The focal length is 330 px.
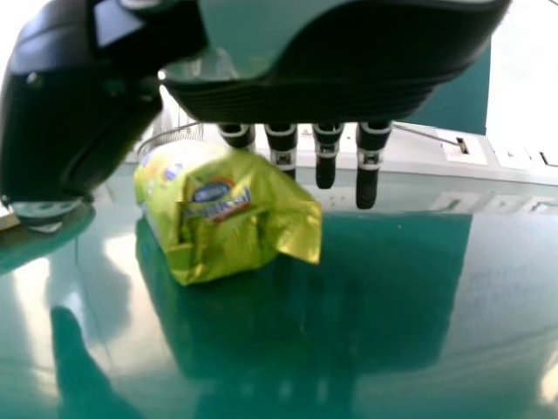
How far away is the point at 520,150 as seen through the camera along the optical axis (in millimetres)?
695

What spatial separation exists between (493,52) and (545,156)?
301 mm

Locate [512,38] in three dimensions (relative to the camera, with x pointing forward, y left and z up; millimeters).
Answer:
(662, -545, 435)

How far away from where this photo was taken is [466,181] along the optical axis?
1.844 ft

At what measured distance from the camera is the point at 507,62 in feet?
2.225

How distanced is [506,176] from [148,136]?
0.730m

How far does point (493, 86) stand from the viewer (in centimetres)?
69.0

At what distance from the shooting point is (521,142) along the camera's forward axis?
0.720 meters

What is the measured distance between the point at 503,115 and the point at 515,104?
57 millimetres

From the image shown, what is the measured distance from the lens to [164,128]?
574 millimetres

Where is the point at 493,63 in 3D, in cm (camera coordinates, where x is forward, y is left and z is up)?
(67.2, -47.8, 35.8)

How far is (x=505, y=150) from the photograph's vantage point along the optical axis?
0.675 metres

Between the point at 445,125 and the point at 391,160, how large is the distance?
213 mm

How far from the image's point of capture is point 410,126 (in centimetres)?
63.6

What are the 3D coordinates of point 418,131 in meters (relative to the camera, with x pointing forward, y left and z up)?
(0.621, -0.240, 0.157)

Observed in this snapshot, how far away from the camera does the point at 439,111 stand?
674 mm
